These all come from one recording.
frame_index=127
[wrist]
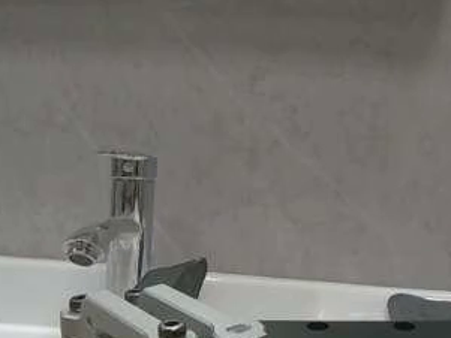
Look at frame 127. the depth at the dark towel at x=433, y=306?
about 55.7 centimetres
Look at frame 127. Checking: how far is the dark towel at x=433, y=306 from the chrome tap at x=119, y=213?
about 31.8 centimetres
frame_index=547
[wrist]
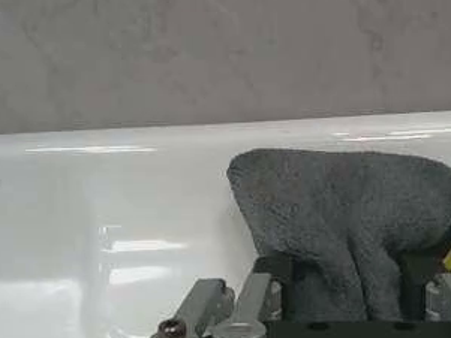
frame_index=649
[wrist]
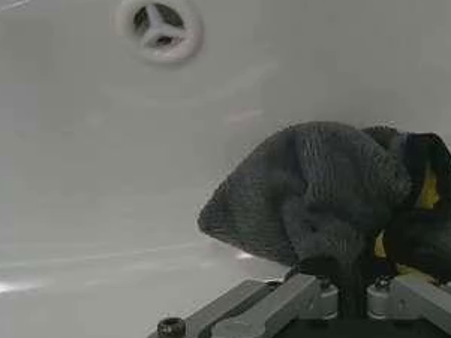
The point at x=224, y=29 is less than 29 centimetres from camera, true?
yes
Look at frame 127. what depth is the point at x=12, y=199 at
about 71.0 centimetres
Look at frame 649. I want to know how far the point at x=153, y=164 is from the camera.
about 26.4 centimetres
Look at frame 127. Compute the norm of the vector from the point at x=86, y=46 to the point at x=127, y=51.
about 5.0 centimetres
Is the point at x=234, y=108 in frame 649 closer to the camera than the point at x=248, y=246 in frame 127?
yes
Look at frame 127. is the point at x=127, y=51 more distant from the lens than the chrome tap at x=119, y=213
yes
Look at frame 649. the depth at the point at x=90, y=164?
about 27.2 centimetres
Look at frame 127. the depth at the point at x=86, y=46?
about 69.7 centimetres
